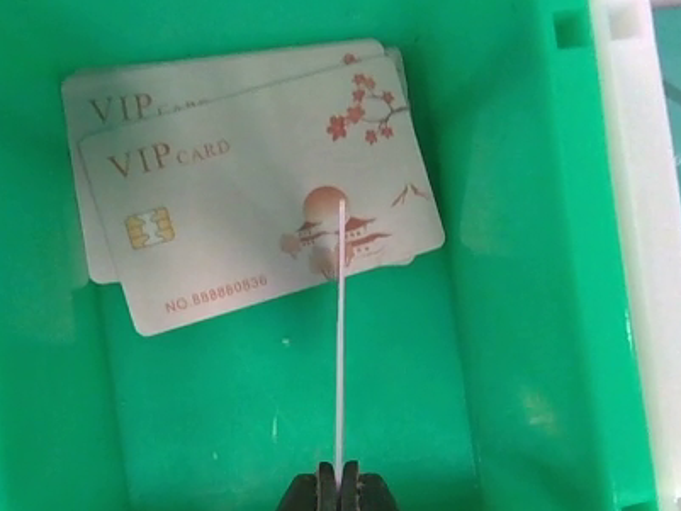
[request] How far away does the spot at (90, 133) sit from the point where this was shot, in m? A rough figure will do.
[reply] approx. 0.17 m
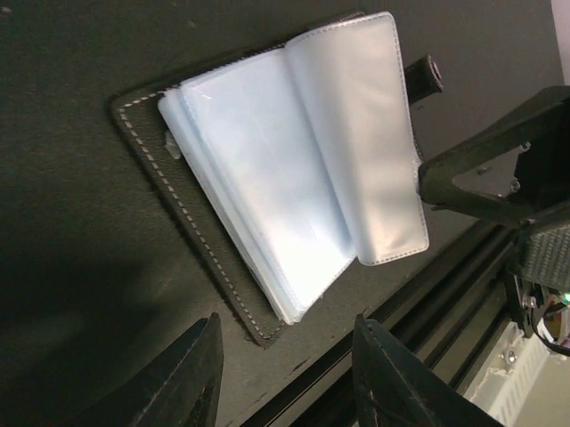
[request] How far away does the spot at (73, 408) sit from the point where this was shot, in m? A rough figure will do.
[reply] approx. 0.10 m
